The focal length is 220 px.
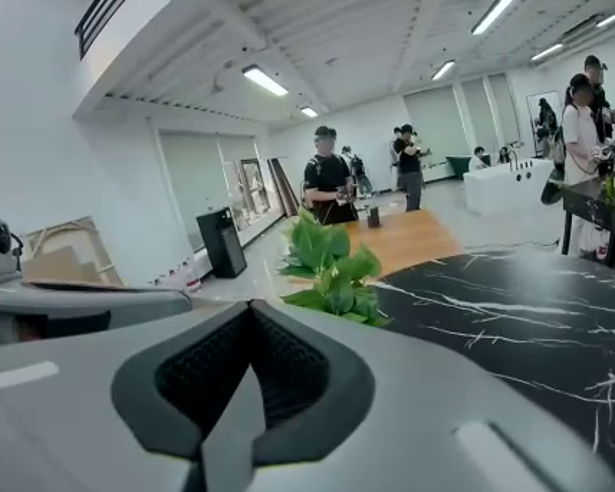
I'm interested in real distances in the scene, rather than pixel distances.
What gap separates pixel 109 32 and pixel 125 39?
0.31 m

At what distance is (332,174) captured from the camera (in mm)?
1958

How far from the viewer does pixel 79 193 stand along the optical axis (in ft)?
4.75

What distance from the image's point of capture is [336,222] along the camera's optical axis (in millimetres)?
2072

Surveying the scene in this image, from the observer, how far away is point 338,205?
2.00 metres

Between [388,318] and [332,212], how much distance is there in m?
1.60

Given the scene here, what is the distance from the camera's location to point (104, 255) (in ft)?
5.46

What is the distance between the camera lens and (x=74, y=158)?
1.33 metres

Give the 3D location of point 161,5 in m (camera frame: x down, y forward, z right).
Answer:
(-1.486, 0.622, -0.836)

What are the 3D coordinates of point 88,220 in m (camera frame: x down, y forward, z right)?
(-0.144, 1.541, -2.237)

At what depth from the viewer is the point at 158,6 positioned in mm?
627

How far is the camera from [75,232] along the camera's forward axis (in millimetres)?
1390

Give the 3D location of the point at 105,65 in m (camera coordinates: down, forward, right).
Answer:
(-1.419, 0.870, -1.592)

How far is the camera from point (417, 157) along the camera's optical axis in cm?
334.7
